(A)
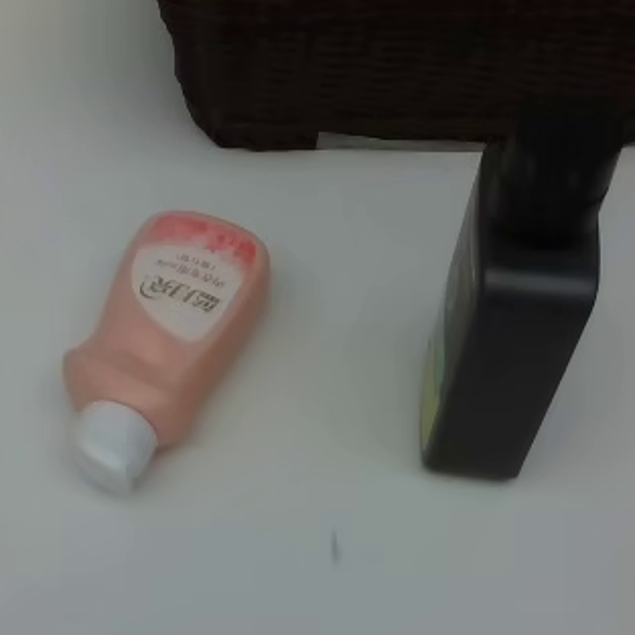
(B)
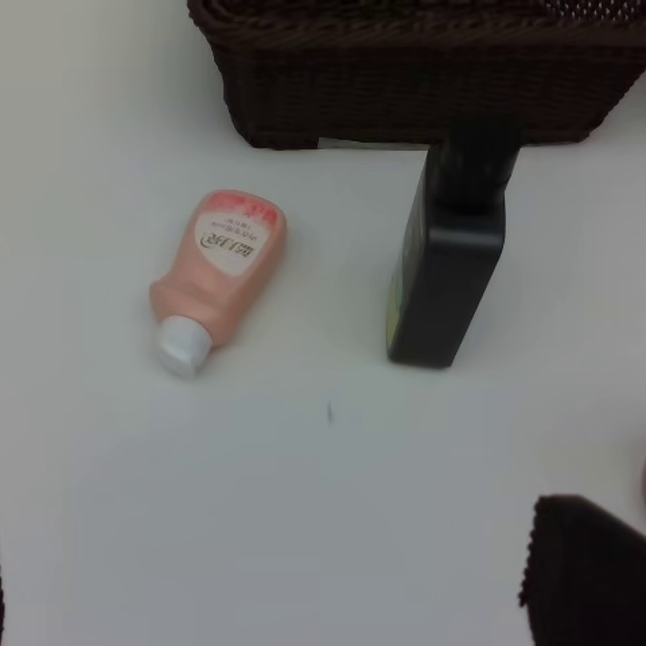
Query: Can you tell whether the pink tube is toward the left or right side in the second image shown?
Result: Left.
